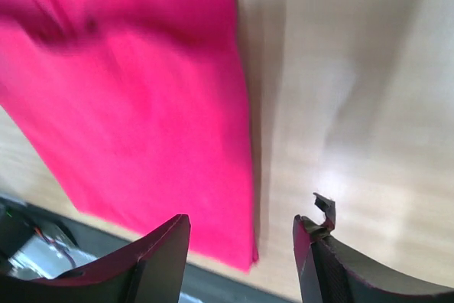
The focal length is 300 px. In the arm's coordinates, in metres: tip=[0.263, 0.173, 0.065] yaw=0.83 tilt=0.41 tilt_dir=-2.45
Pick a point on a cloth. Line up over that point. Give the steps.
Cloth: at (124, 91)
Going straight down, the gripper lands at: (276, 153)
Offset right in the picture ≈ -0.092 m
Offset up in the picture ≈ 0.028 m
Picture right, in the arm's axes = (cos(yaw), sin(yaw)) = (cos(0.83), sin(0.83)) = (0.675, 0.738)
Picture up, in the arm's axes = (-sin(yaw), cos(yaw)) = (-0.738, 0.675)
Move = offset right * picture right + offset up * picture up = -0.092 * (0.675, 0.738) + 0.028 * (-0.738, 0.675) = (-0.083, -0.049) m
Goal = tip + move = (0.263, 0.173) + (-0.083, -0.049) = (0.180, 0.124) m
Distance to move = sqrt((-0.083)^2 + (-0.049)^2) = 0.096 m
Lined up already (within 0.02 m)? 0.096 >= 0.02, so no
